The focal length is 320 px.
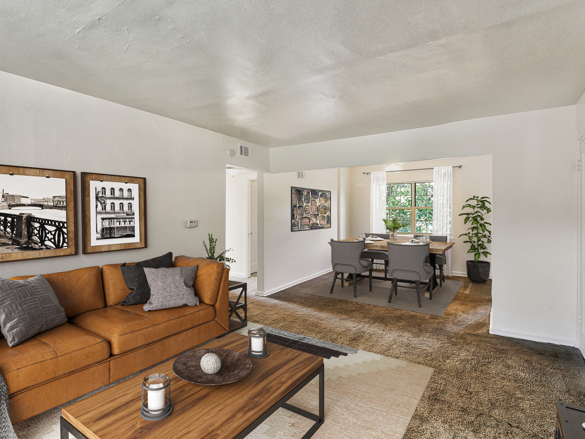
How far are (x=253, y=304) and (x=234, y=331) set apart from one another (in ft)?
3.76

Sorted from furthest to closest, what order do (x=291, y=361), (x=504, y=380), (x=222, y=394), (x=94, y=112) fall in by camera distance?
(x=94, y=112)
(x=504, y=380)
(x=291, y=361)
(x=222, y=394)

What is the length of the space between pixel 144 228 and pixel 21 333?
1542 millimetres

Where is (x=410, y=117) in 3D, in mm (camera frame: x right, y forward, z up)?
(1315, 3601, 1141)

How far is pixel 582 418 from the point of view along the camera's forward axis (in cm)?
143

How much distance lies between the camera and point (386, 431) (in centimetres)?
198

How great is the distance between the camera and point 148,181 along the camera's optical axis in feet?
11.7

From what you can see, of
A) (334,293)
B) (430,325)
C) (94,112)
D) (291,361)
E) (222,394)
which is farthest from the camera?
(334,293)

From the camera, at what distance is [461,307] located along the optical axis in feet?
14.8

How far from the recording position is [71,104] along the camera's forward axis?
2.93m

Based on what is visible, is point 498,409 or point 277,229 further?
point 277,229

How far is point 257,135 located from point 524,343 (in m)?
3.94

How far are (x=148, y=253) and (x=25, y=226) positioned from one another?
1.15 meters

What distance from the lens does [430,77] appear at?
8.41ft

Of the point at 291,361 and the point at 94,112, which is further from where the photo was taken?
the point at 94,112

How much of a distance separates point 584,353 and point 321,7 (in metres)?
3.63

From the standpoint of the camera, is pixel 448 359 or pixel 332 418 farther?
pixel 448 359

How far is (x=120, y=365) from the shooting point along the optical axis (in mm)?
2438

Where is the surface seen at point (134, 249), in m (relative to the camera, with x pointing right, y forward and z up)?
(-1.68, 3.44, -0.32)

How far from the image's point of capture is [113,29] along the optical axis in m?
1.90

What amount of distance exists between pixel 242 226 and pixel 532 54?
5.09 metres

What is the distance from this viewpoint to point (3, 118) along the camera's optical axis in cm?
254

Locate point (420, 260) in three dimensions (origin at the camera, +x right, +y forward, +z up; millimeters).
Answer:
(1811, 4571, -582)
